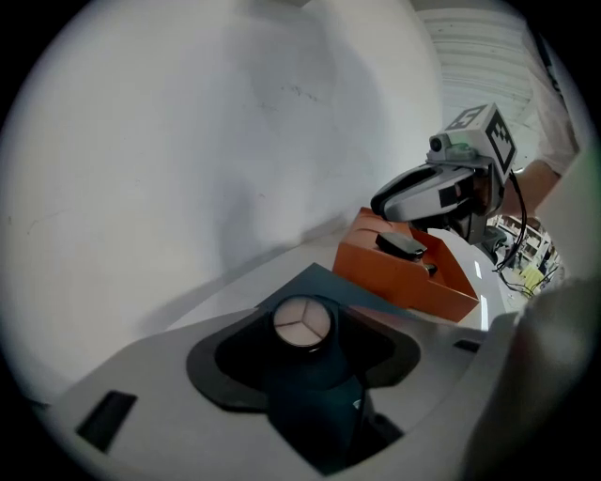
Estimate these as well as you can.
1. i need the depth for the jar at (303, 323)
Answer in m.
0.091 meters
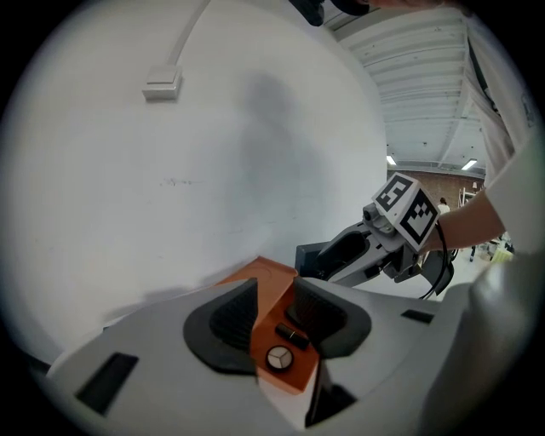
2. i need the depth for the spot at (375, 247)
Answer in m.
0.145 meters
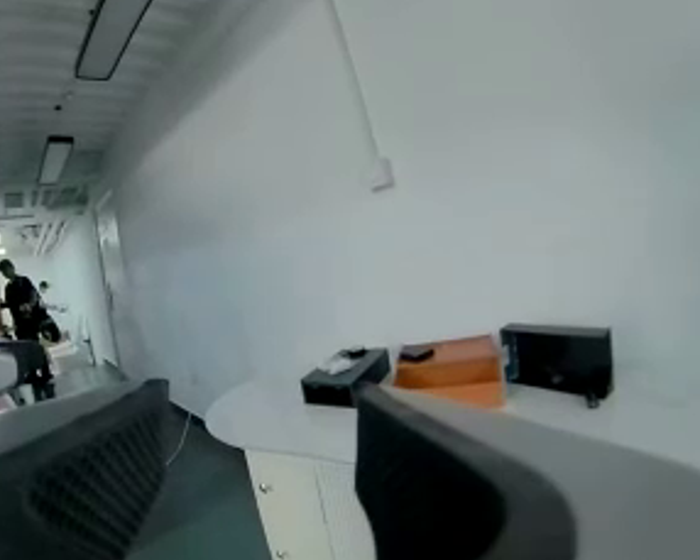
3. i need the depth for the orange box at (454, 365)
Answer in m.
0.916 meters
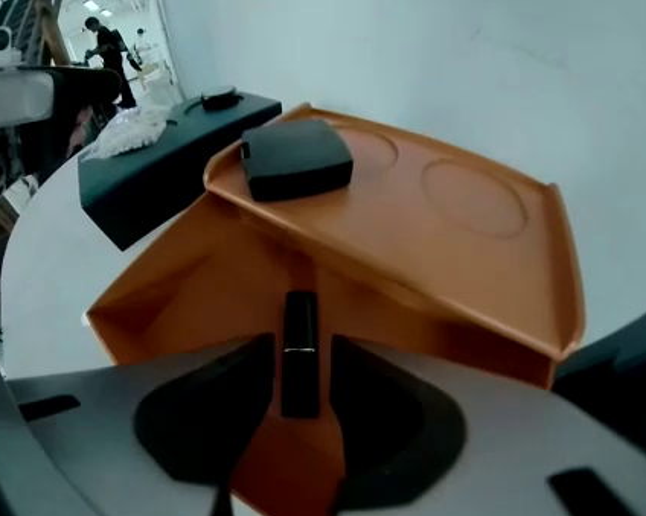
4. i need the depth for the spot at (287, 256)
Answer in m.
0.185 meters
